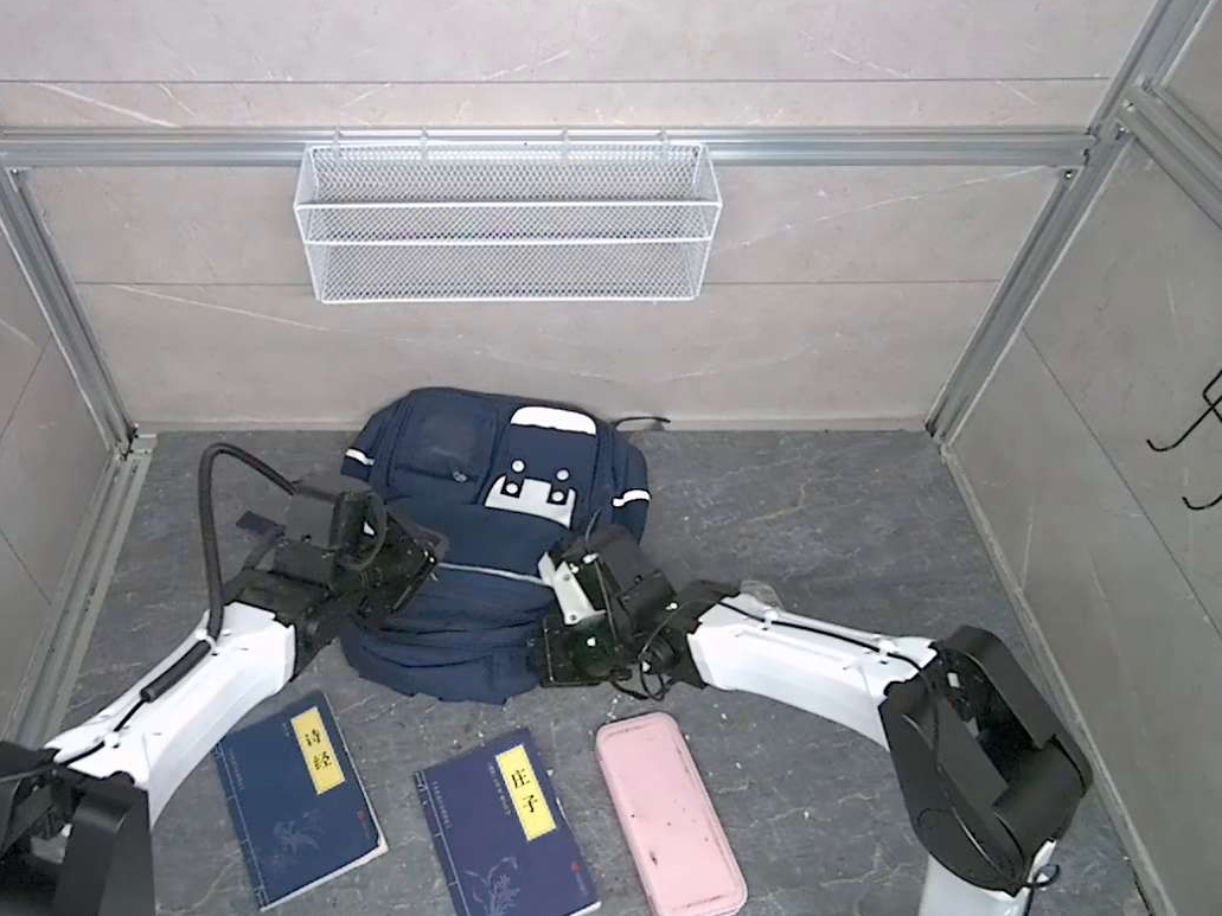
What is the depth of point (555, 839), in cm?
84.9
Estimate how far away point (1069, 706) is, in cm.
101.8
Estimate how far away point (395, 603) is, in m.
0.802
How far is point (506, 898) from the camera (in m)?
0.823
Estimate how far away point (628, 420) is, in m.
1.227
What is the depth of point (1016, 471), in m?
1.123
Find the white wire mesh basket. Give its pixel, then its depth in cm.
(381, 222), 91.5 cm
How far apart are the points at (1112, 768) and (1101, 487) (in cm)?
31.4
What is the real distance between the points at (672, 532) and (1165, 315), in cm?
55.9
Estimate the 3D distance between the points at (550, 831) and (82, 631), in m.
0.611
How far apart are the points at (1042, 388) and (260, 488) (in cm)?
100.6
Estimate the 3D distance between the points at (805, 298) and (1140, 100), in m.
0.375
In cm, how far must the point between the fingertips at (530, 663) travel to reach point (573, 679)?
10.6
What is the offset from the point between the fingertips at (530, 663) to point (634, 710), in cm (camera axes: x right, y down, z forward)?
11.6, 5.8, 2.9
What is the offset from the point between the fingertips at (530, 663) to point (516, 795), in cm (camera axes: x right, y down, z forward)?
-1.7, 12.5, -5.1
